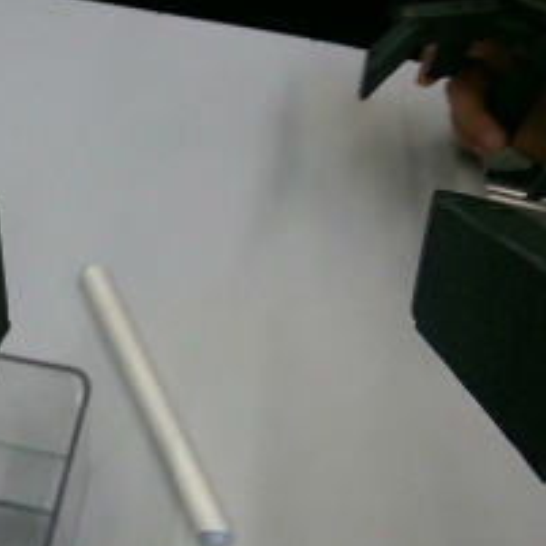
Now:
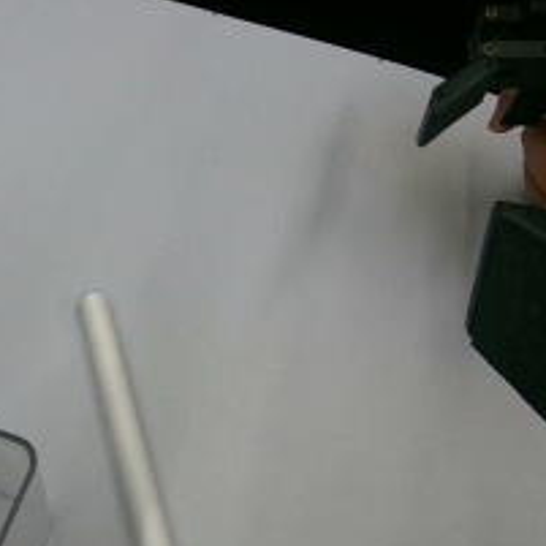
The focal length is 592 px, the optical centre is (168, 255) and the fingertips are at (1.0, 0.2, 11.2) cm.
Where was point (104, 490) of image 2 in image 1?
[133, 436]
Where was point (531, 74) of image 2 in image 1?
[446, 30]
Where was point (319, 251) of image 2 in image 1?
[285, 211]
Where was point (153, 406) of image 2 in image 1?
[163, 359]
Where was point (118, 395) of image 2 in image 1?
[132, 350]
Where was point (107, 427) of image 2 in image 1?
[125, 383]
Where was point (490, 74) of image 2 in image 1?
[412, 33]
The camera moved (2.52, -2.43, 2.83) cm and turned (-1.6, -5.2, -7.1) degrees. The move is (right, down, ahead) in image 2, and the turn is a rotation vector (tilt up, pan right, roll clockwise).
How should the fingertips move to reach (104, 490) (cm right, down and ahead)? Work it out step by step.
In image 1: (133, 436)
Lens distortion: small
Corrected for the turn = (133, 436) rotated by (1.6, 5.2, 7.1) degrees = (166, 415)
Disparity in y = 415 − 490 = -75 px
Pixels from centre = 415 − 255 = 160 px
Depth = (focal length × move down − pixels from centre × move ahead) ÷ disparity = (592 × (-2.43) − 160 × 2.83) ÷ (-75) = (-1438.56 − 452.8) ÷ (-75) = -1891.36 ÷ (-75) = 25.2 cm
Right of the camera = (x − centre x) × depth ÷ focal length = (104 − 168) × 25.2 ÷ 592 = -2.7 cm
Down from the camera = (y − centre y) × depth ÷ focal length = (490 − 255) × 25.2 ÷ 592 = 10.0 cm
From the fingertips = (right, down, depth) − fingertips = (-2.7, 10.0, 25.2) − (1.0, 0.2, 11.2) = (-3.7, 9.8, 14.0) cm
If I closed now, would that point be between the fingertips? no
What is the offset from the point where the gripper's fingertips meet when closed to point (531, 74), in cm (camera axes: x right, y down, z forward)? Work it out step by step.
In image 1: (446, 30)
Lens distortion: small
Corrected for the turn = (446, 30) rotated by (1.6, 5.2, 7.1) degrees = (547, 41)
Disparity in y = 41 − 74 = -33 px
Pixels from centre = 41 − 255 = -214 px
Depth = (focal length × move down − pixels from centre × move ahead) ÷ disparity = (592 × (-2.43) − (-214) × 2.83) ÷ (-33) = (-1438.56 − (-605.62)) ÷ (-33) = -832.94 ÷ (-33) = 25.2 cm
Right of the camera ≈ 15.6 cm
Down from the camera ≈ -7.8 cm
From the fingertips = (right, down, depth) − fingertips = (15.6, -7.8, 25.2) − (1.0, 0.2, 11.2) = (14.6, -8.0, 14.0) cm
If I closed now, would that point be between the fingertips? no
